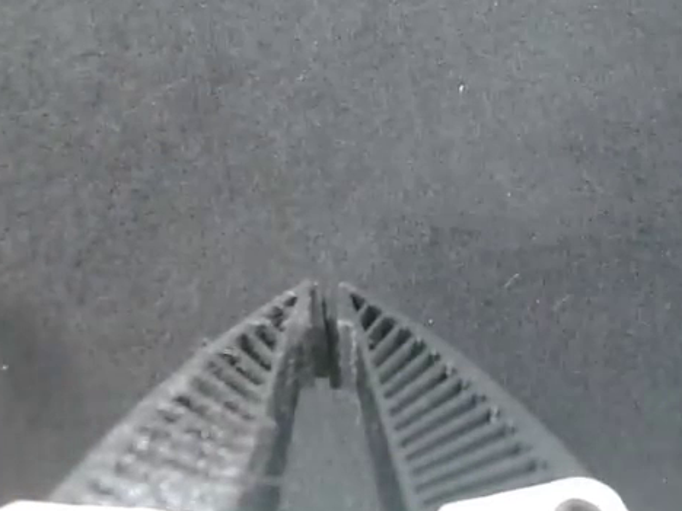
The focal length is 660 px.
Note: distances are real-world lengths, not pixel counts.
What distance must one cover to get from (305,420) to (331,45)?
0.096 meters

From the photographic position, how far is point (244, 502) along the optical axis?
0.084 m

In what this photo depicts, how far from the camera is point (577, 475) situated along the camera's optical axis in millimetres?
84

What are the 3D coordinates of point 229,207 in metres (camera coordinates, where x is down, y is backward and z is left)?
(-0.012, -0.169, 0.028)

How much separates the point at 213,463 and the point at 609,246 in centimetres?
11.5

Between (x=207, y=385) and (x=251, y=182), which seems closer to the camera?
(x=207, y=385)

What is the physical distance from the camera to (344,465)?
0.517ft

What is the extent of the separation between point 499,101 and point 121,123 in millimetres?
99

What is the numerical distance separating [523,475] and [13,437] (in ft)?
0.420

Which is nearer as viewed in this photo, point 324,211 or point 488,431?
point 488,431

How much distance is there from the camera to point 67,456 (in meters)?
0.162

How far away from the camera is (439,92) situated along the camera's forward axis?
17.1 centimetres

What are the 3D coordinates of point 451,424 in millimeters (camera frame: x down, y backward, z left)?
(24, -93, -15)

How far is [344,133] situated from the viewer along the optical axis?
0.171m

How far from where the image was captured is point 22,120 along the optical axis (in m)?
0.176

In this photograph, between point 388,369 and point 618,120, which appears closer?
point 388,369

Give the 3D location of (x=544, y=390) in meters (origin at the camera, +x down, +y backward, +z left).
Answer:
(0.032, -0.157, -0.048)

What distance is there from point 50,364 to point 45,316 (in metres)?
0.012

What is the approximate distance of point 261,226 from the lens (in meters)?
0.168

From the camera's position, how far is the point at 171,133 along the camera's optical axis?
0.173 m

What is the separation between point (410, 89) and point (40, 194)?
3.88 inches
